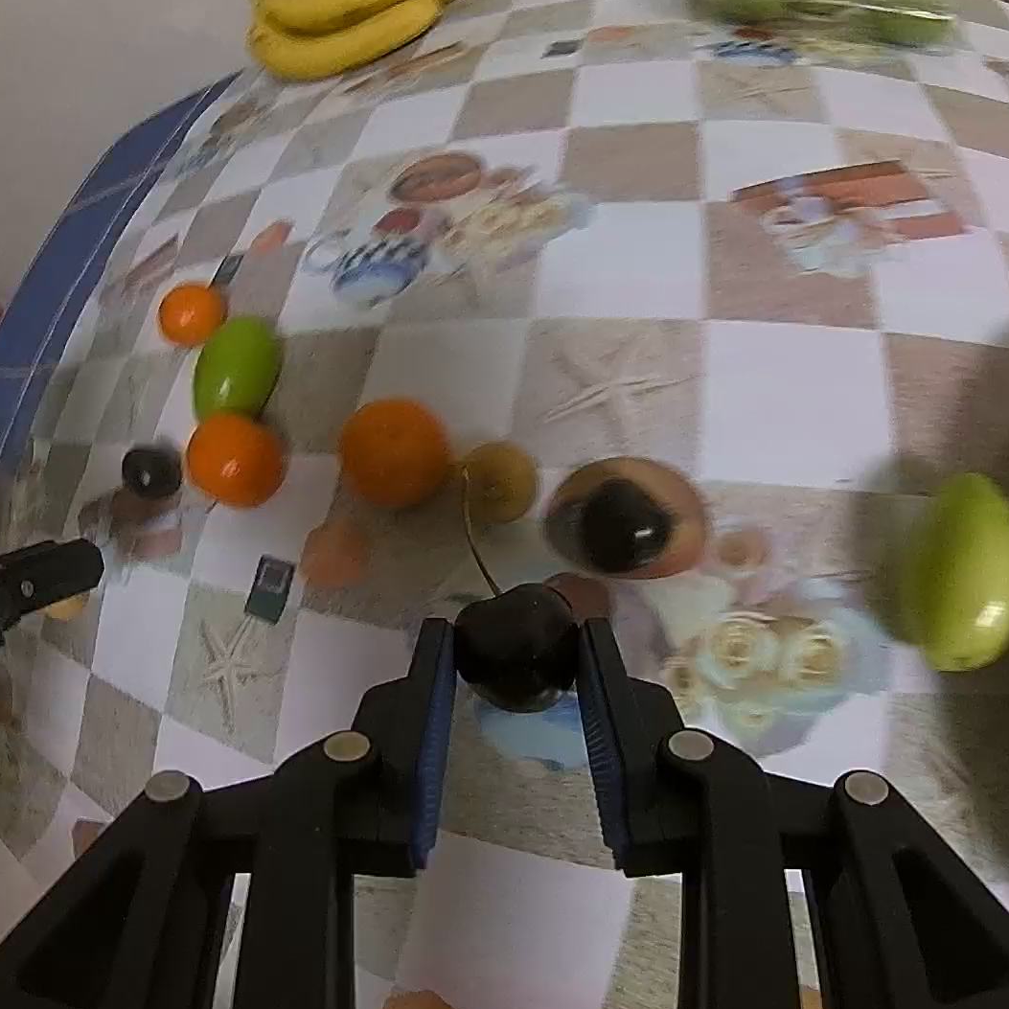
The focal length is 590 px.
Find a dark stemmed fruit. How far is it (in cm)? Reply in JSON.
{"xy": [514, 658], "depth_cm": 11.3}
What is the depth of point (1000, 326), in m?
0.159
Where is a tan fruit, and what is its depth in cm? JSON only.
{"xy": [498, 481], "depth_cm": 17.7}
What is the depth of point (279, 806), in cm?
6.5
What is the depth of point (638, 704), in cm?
9.1
